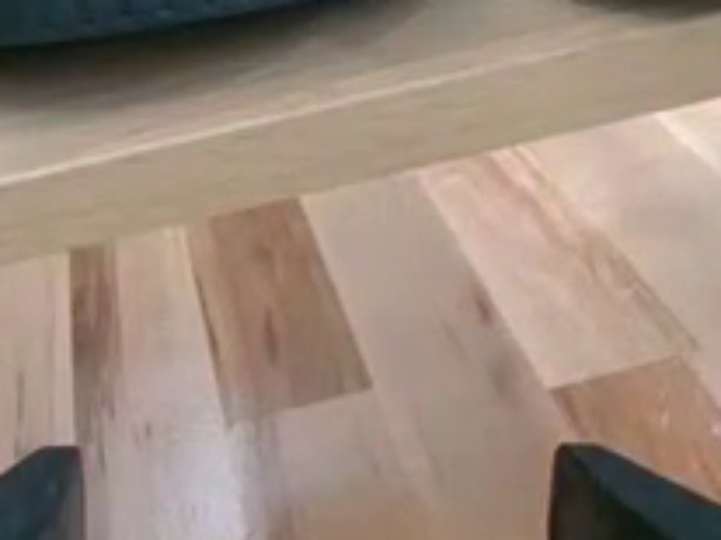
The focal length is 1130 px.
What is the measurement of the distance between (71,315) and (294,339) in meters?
0.084

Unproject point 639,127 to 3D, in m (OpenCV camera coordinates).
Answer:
(0.102, -0.053, 0.437)

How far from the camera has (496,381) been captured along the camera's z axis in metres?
0.328

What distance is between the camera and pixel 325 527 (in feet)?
0.949

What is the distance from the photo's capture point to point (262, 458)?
313 mm

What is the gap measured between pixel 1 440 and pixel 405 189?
17.7cm

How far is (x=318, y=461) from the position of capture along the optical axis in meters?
0.309

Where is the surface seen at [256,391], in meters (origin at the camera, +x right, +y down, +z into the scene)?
(-0.032, 0.037, 0.337)

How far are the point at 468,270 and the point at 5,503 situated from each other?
29.6cm

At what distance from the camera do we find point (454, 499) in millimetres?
291

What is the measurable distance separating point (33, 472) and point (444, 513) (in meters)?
0.203

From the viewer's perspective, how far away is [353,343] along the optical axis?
0.351 meters

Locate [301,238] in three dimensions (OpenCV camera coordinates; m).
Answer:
(-0.022, -0.011, 0.406)

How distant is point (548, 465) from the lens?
298mm

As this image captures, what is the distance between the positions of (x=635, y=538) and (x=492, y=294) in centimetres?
27.4

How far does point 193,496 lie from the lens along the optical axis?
30.3 cm

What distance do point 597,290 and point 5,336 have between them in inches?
7.73

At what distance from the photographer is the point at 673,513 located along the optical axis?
9.1cm
